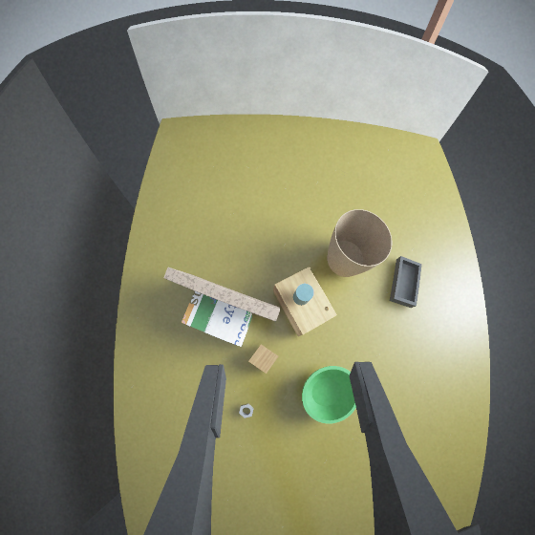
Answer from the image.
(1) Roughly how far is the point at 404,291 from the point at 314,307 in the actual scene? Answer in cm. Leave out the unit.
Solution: 18
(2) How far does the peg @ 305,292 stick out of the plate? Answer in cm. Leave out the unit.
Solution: 3
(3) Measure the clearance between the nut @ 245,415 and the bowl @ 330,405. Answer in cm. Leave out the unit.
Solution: 7
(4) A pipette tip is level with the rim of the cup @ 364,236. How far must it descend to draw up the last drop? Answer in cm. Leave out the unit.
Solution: 9
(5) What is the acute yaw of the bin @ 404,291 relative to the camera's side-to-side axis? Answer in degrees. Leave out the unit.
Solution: 72
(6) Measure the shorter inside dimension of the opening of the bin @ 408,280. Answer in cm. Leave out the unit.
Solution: 3
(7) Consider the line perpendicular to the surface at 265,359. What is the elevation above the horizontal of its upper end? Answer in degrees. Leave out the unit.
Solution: 90
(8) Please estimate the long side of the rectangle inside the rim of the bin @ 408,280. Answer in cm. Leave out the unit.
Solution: 7
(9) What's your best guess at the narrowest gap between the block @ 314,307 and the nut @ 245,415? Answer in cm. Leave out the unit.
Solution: 13
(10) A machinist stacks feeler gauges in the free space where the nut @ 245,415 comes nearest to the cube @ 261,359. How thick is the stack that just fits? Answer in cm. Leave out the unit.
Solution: 6
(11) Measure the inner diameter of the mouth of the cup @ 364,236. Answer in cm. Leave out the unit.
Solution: 8
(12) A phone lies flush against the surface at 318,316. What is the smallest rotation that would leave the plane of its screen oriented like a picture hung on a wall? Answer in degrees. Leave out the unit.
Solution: 90
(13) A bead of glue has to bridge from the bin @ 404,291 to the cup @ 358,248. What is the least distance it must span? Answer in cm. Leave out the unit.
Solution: 6
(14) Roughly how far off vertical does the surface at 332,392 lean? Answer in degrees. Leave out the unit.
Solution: 90
